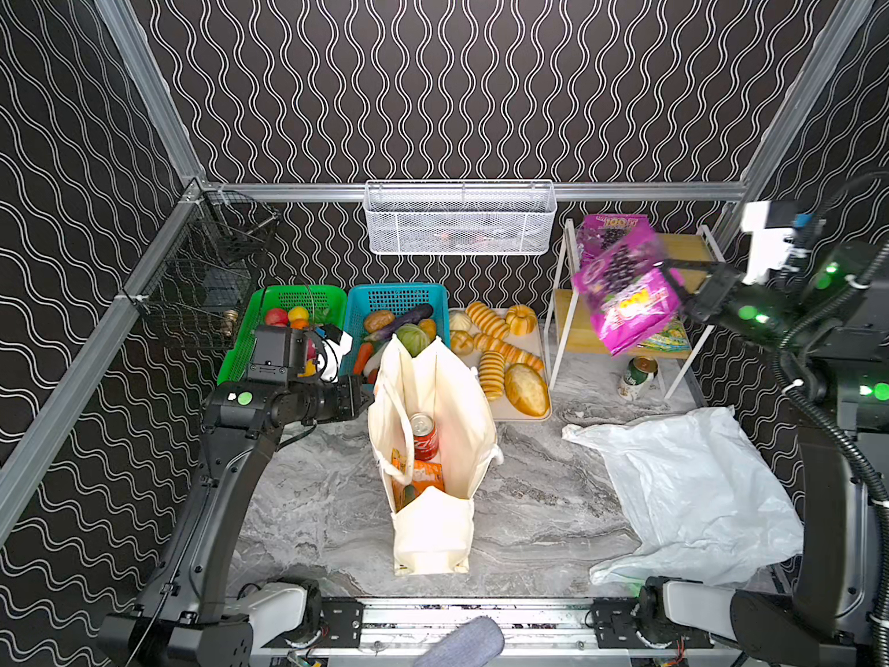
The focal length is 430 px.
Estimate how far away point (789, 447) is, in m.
0.824
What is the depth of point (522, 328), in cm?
117.9
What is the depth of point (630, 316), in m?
0.581
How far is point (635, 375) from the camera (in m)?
0.992
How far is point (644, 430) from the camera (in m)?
0.962
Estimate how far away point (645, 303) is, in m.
0.571
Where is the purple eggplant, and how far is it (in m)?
(423, 311), 1.175 m
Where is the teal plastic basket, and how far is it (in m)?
(362, 299), 1.173 m
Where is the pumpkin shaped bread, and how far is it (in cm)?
(521, 319), 117.4 cm
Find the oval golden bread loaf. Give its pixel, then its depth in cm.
(525, 387), 102.2 cm
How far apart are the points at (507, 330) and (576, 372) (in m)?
0.214
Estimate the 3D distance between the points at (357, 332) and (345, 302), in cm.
8.6
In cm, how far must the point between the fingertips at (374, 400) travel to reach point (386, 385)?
3.7
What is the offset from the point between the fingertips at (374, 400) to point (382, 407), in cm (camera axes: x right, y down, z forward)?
0.9, 1.6, 3.5
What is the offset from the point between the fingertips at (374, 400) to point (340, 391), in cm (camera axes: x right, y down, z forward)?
-3.4, -1.9, -9.5
